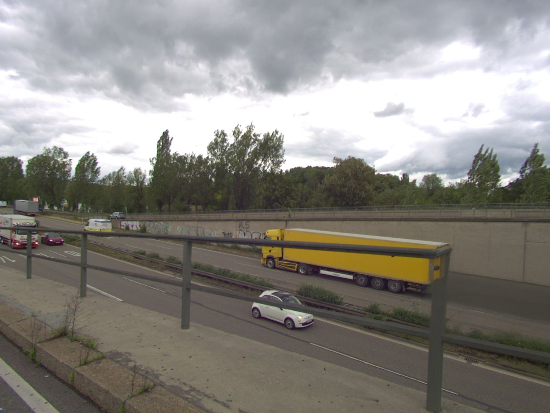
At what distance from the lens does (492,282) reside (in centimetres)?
2928

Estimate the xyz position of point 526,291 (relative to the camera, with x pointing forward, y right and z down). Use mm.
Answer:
(27996, 18671, 6168)

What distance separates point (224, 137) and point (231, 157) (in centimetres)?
403

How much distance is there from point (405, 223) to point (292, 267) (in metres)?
11.0

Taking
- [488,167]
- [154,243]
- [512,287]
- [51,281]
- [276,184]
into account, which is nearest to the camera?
[51,281]

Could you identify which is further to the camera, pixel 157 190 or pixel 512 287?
pixel 157 190

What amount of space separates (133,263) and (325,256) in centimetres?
1858

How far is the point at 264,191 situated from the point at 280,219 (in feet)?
45.5

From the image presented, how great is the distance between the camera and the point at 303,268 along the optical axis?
32604 millimetres

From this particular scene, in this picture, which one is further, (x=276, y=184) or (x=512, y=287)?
(x=276, y=184)

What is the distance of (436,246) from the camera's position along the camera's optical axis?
2593 centimetres

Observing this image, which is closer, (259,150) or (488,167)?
(488,167)

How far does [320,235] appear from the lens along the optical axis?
3151cm

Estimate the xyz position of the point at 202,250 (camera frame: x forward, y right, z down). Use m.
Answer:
(45.66, -9.63, 5.65)

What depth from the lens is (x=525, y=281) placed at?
2806 centimetres

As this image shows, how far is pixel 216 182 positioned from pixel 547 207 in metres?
57.1

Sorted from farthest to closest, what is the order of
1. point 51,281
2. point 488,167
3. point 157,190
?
point 157,190
point 488,167
point 51,281

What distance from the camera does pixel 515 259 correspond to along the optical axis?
2845 centimetres

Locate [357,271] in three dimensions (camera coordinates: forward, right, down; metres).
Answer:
(29.47, 6.69, 5.11)

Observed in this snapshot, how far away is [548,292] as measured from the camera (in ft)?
87.3

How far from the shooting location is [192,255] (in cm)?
4168

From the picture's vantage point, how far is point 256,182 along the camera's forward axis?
6487 cm

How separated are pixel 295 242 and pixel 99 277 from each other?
17.7 m
